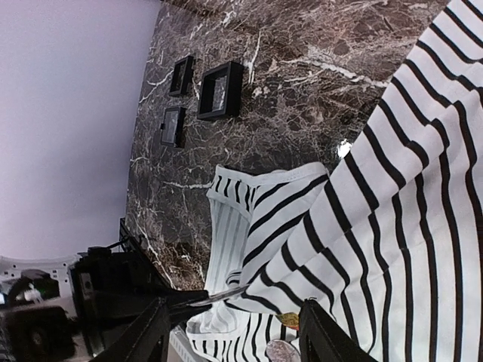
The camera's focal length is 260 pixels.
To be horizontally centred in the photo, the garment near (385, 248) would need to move left.
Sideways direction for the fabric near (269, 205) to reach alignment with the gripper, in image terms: left.
